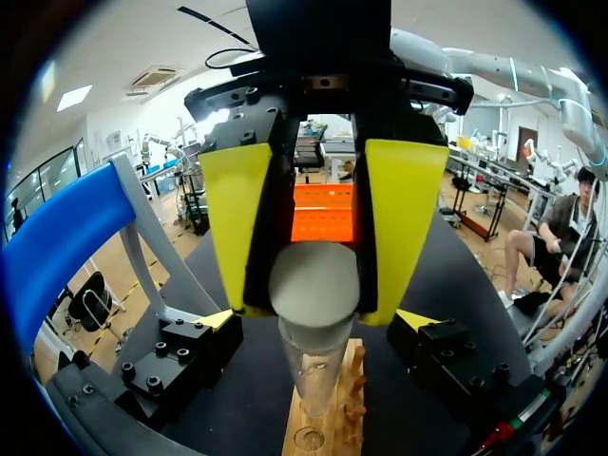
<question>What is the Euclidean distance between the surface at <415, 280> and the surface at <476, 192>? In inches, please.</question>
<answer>About 168.4 in, straight-line.</answer>
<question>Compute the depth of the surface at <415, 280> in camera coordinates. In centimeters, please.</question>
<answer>The depth is 33.7 cm.</answer>
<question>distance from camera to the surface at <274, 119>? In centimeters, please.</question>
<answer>Depth: 6.9 cm.</answer>
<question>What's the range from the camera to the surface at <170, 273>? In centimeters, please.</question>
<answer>I'd say 18.3 cm.</answer>
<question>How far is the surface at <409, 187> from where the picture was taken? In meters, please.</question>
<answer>It's roughly 0.065 m from the lens.</answer>
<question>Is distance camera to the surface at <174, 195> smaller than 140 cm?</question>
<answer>No.</answer>
